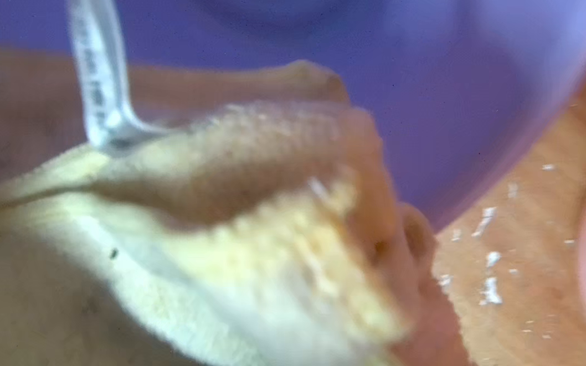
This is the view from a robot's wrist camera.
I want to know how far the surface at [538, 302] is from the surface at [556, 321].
0.017 m
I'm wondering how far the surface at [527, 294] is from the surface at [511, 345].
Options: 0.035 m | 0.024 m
0.035 m
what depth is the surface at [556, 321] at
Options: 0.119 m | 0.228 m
0.228 m
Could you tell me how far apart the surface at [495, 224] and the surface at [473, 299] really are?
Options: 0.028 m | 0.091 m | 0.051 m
0.051 m
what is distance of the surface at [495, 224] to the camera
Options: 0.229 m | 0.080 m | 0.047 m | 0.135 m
0.229 m
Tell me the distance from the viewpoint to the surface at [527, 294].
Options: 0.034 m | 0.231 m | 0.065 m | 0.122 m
0.231 m
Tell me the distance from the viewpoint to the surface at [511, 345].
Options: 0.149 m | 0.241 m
0.241 m
